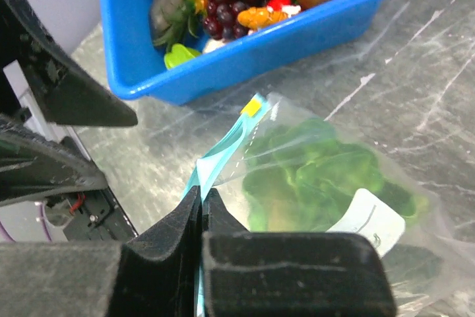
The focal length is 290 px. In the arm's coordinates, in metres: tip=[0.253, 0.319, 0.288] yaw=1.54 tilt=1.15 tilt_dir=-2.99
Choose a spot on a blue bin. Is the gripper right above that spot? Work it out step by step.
Blue bin: at (125, 26)
Where the gripper would land: (284, 215)
Offset right in the picture ≈ -0.216 m
Offset up in the picture ≈ 0.291 m
Picture right, in the arm's axes = (cos(yaw), sin(yaw)) = (cos(1.54), sin(1.54)) = (0.031, 1.000)
Picture up, in the arm's axes = (-sin(yaw), cos(yaw)) = (-1.000, 0.031)
Move = offset right · picture right + offset up · picture up = -0.216 · (0.031, 1.000) + 0.291 · (-1.000, 0.031) = (-0.298, -0.207) m
New position = tip + move = (0.253, 0.319) + (-0.298, -0.207) = (-0.045, 0.112) m
Length of the move = √((-0.298)² + (-0.207)²) = 0.363 m
Lined up (within 0.02 m)? 0.363 ≥ 0.02, so no
